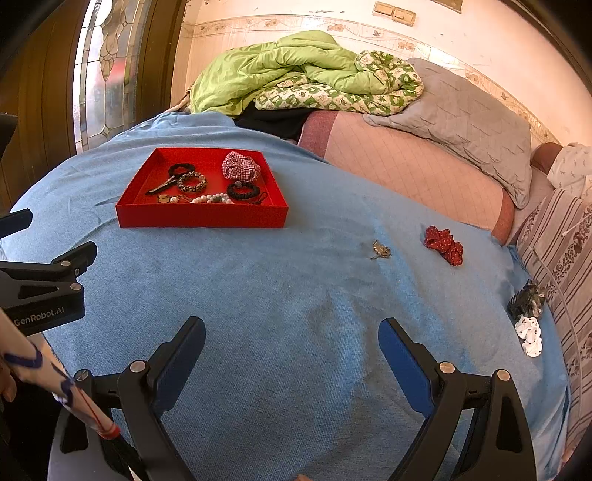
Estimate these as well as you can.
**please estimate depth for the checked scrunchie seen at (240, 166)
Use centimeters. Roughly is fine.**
38 cm, roughly.

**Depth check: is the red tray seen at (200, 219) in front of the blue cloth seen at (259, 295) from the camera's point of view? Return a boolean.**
false

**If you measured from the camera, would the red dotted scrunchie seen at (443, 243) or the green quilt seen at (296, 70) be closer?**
The red dotted scrunchie, it seems.

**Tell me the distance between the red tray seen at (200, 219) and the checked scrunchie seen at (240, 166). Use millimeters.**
Looks like 159 mm.

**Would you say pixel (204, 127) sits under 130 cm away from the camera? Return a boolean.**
true

